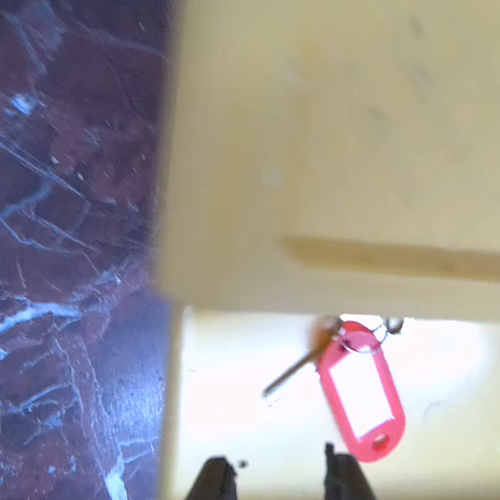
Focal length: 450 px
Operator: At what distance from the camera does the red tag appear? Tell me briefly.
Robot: 144 millimeters, roughly.
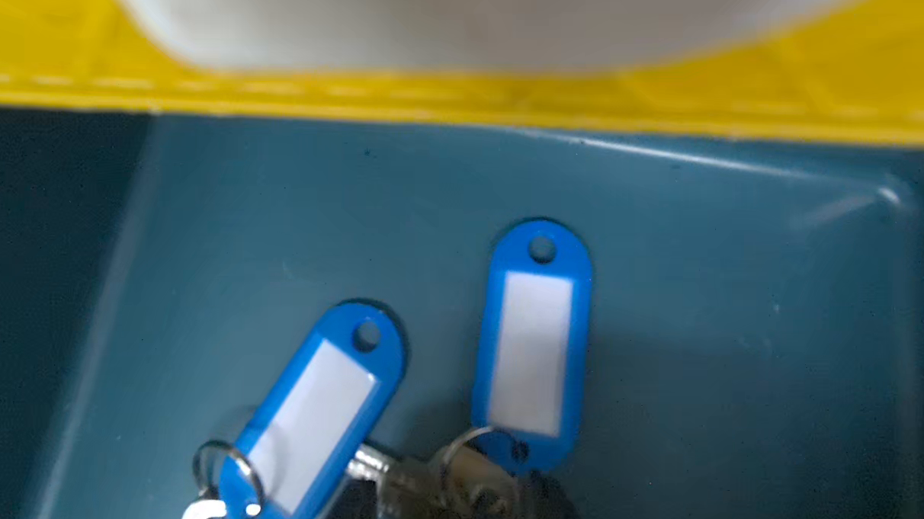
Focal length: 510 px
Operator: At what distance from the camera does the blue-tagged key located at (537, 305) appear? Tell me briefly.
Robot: 115 millimeters, roughly.
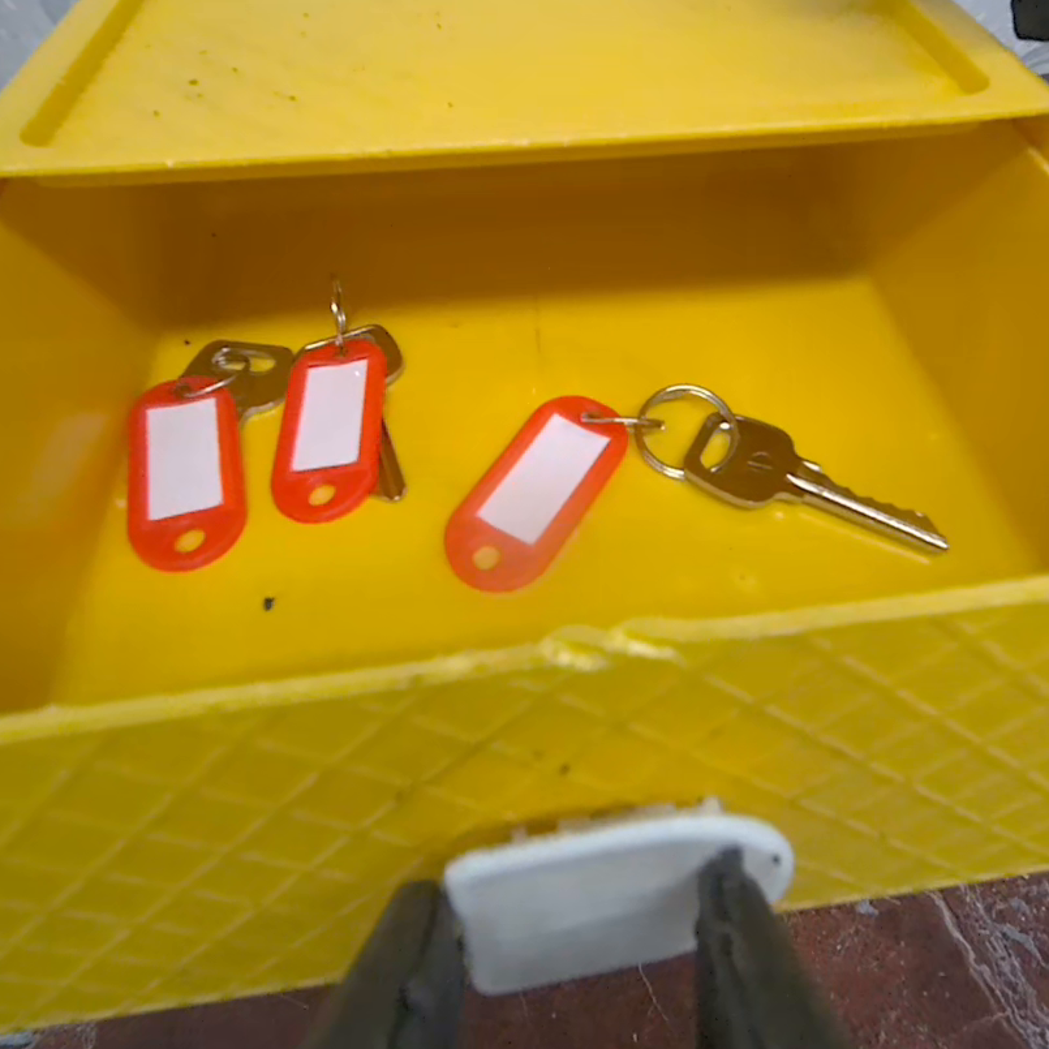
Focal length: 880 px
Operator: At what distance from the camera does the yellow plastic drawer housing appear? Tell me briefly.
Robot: 161 millimeters, roughly.
